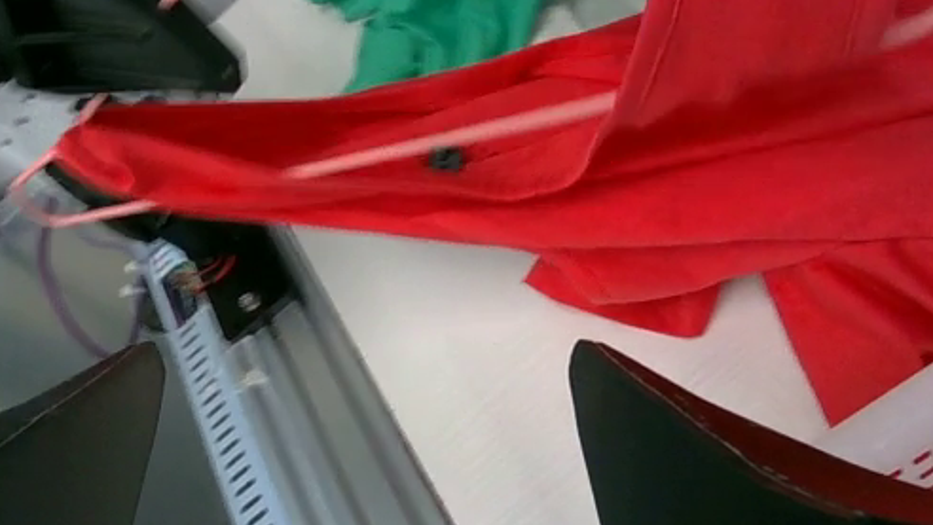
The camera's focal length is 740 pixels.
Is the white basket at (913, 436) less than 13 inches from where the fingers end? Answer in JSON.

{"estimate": true}

